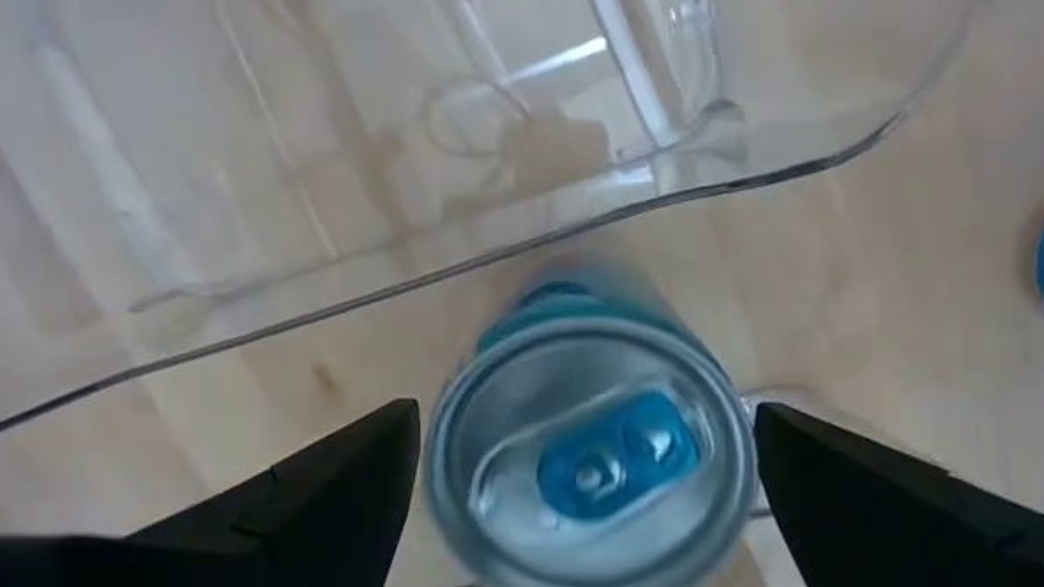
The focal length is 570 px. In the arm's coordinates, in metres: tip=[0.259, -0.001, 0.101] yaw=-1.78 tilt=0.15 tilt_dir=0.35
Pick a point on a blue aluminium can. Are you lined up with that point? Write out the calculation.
Blue aluminium can: at (590, 474)
Going straight down, the gripper lands at: (592, 416)
Offset right in the image ≈ -0.001 m
Offset up in the image ≈ 0.000 m
Image right, in the arm's axes = (cos(yaw), sin(yaw)) = (cos(-1.78), sin(-1.78)) = (-0.208, -0.978)
Image up, in the arm's axes = (-sin(yaw), cos(yaw)) = (0.978, -0.208)
Move = offset right × image right + offset up × image up = -0.001 × (-0.208, -0.978) + 0.000 × (0.978, -0.208) = (0.000, 0.001) m
Goal = tip + move = (0.259, -0.001) + (0.000, 0.001) = (0.259, 0.000) m
Distance to move = √(0.000² + 0.001²) = 0.001 m
Lined up (within 0.02 m)? 0.001 < 0.02, so yes
